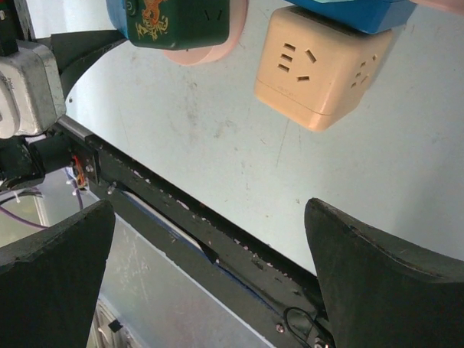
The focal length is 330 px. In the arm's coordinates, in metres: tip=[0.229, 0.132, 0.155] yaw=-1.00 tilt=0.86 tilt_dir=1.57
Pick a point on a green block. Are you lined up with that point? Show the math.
Green block: pixel (176, 9)
Spot straight below the gripper: (350, 123)
Offset right in the picture: about -0.087 m
Offset up in the picture: about 0.079 m
Picture right, in the arm's axes = (cos(yaw), sin(yaw)) = (cos(-1.00), sin(-1.00)) = (0.540, -0.841)
Picture up, in the arm's axes = (-sin(yaw), cos(yaw)) = (0.841, 0.540)
Move = offset right * picture right + offset up * picture up = -0.087 * (0.540, -0.841) + 0.079 * (0.841, 0.540) = (0.019, 0.116) m
Target = tip + move = (0.229, 0.132) + (0.019, 0.116) = (0.248, 0.248) m
Length of the move = sqrt(0.019^2 + 0.116^2) = 0.118 m
Lined up (within 0.02 m)? 0.118 >= 0.02, so no
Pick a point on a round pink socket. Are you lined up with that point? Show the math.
Round pink socket: pixel (194, 56)
Spot straight below the gripper: (350, 123)
Offset right in the picture: about -0.133 m
Offset up in the picture: about 0.039 m
Picture right, in the arm's axes = (cos(yaw), sin(yaw)) = (cos(-1.00), sin(-1.00)) = (0.540, -0.841)
Picture up, in the arm's axes = (-sin(yaw), cos(yaw)) = (0.841, 0.540)
Move = offset right * picture right + offset up * picture up = -0.133 * (0.540, -0.841) + 0.039 * (0.841, 0.540) = (-0.039, 0.133) m
Target = tip + move = (0.229, 0.132) + (-0.039, 0.133) = (0.190, 0.265) m
Length of the move = sqrt((-0.039)^2 + 0.133^2) = 0.139 m
Lined up (within 0.02 m)? 0.139 >= 0.02, so no
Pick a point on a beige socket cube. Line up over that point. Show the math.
Beige socket cube: pixel (320, 57)
Spot straight below the gripper: (350, 123)
Offset right in the picture: about 0.002 m
Offset up in the picture: about 0.056 m
Picture right, in the arm's axes = (cos(yaw), sin(yaw)) = (cos(-1.00), sin(-1.00)) = (0.540, -0.841)
Picture up, in the arm's axes = (-sin(yaw), cos(yaw)) = (0.841, 0.540)
Move = offset right * picture right + offset up * picture up = 0.002 * (0.540, -0.841) + 0.056 * (0.841, 0.540) = (0.048, 0.029) m
Target = tip + move = (0.229, 0.132) + (0.048, 0.029) = (0.277, 0.161) m
Length of the move = sqrt(0.048^2 + 0.029^2) = 0.056 m
Already lined up (within 0.02 m)? 0.056 >= 0.02, so no
